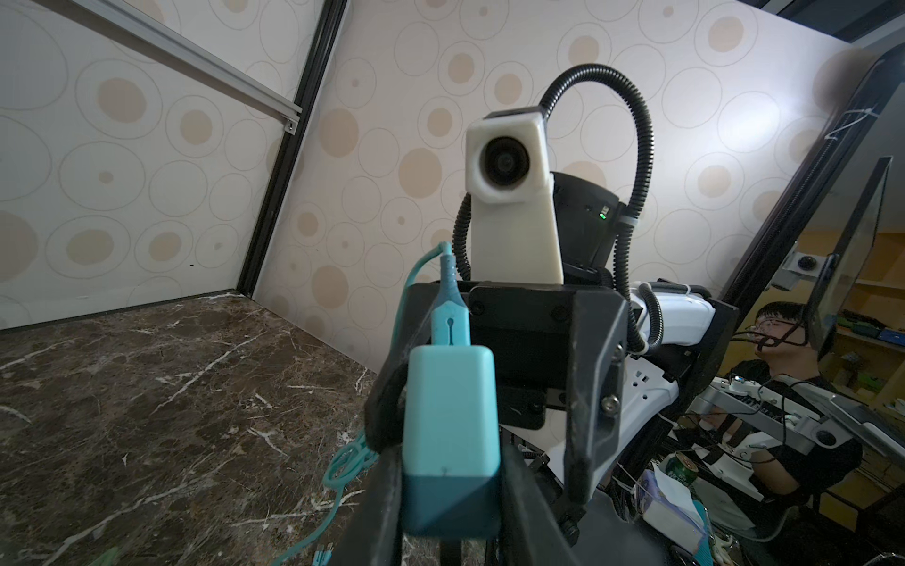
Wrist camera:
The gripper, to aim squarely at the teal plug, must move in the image up.
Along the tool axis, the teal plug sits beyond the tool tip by 30 mm.
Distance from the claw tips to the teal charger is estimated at 18 mm.
